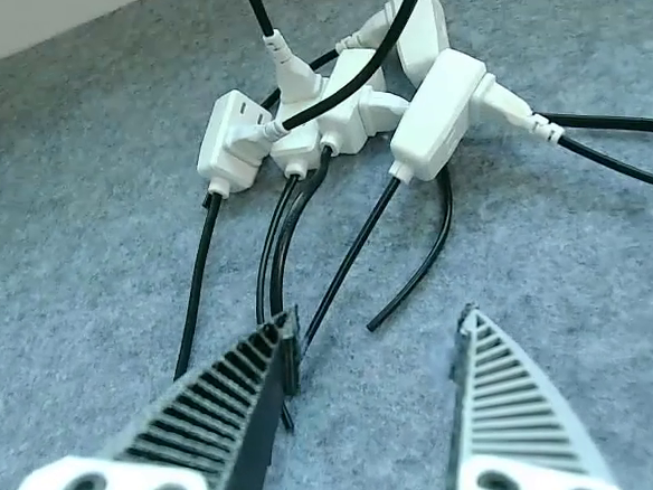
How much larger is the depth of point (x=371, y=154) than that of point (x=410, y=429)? 7.2 centimetres
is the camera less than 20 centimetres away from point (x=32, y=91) No
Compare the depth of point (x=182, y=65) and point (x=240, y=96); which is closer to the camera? Point (x=240, y=96)
